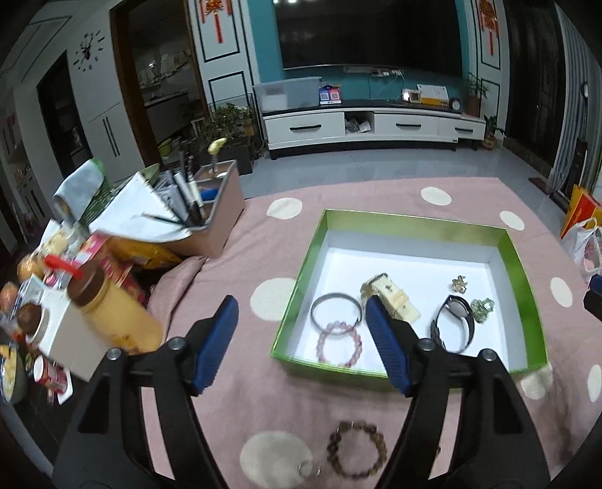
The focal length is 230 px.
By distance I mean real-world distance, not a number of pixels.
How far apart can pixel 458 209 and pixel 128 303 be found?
22.68 inches

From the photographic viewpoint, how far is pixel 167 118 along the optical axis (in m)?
2.504

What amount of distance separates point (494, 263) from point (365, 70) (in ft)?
6.413

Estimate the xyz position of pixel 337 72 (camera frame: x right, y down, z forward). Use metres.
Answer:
(0.304, -1.385, 1.558)

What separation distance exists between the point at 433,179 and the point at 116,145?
2.855m

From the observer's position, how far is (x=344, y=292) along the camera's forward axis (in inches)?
11.41

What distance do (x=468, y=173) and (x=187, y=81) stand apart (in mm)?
3940

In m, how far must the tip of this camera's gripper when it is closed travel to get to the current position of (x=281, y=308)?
0.167

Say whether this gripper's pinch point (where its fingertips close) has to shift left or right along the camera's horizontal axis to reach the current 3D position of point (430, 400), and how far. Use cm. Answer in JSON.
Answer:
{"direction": "right", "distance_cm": 3.7}

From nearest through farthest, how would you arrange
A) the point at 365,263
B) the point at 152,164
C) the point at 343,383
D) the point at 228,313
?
the point at 228,313 < the point at 343,383 < the point at 365,263 < the point at 152,164

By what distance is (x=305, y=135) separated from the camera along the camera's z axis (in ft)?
5.383

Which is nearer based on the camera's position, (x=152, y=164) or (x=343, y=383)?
(x=343, y=383)

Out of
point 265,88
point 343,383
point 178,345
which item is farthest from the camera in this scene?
point 265,88

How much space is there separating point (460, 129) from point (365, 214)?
6.735ft

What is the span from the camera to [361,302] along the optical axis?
0.896 ft

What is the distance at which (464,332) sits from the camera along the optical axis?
0.212 metres

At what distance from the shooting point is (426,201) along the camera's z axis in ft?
1.365

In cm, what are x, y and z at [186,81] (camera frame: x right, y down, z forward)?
(-184.4, -251.5, 274.3)

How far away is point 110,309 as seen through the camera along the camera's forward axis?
0.186m

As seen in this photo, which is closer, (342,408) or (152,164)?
(342,408)

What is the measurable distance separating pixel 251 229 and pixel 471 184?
52.9 centimetres

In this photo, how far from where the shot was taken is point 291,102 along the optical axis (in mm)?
1505

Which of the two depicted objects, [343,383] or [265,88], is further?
[265,88]

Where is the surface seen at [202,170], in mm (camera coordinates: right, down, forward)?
(-199, -139, 427)

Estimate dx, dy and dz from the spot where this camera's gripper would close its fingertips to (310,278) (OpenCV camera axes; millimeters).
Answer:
(11, 11, 133)

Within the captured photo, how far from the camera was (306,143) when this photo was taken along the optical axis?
66.04 inches

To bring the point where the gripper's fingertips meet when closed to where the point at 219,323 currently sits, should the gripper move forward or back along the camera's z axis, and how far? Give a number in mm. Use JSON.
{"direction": "back", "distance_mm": 40}
